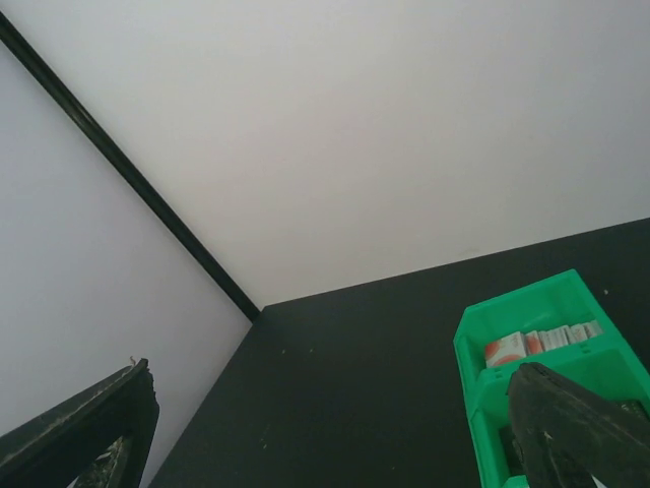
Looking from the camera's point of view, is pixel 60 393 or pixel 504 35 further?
pixel 60 393

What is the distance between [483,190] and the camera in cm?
67.8

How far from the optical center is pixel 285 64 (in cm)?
66.9

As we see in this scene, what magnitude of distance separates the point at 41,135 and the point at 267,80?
1.733 ft

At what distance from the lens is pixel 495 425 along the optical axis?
1.461ft

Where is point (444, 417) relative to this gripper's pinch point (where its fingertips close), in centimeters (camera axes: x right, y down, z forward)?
(15.9, 19.3, 42.4)

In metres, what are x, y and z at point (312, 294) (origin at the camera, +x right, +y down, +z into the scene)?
(-0.022, 0.126, 1.029)

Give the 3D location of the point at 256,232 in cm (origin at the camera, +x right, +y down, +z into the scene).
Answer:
(-15.5, -3.1, 96.2)

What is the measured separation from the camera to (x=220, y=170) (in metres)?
0.876

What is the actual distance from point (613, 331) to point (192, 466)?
717 millimetres

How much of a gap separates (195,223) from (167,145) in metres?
0.214

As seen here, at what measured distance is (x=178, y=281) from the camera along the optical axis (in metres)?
1.006

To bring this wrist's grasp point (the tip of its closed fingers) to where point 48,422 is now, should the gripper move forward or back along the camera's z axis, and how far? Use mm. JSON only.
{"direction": "back", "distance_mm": 31}

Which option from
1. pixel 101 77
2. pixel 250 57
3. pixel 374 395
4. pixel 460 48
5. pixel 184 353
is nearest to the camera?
pixel 460 48

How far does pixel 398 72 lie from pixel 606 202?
1.256ft

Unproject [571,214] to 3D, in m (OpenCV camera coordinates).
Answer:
(0.411, -0.051, 0.647)

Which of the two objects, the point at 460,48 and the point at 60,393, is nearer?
the point at 460,48

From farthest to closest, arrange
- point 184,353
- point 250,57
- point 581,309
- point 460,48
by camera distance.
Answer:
point 184,353
point 250,57
point 460,48
point 581,309

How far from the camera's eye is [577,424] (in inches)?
2.69

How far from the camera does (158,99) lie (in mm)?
818

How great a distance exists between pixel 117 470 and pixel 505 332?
0.550 meters

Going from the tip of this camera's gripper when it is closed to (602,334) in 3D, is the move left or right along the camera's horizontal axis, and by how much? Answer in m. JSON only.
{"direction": "right", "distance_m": 0.281}

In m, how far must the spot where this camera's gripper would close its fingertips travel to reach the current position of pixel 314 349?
0.741

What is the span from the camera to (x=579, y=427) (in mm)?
68

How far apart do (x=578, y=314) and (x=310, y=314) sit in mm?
566

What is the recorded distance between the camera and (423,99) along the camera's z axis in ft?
2.037
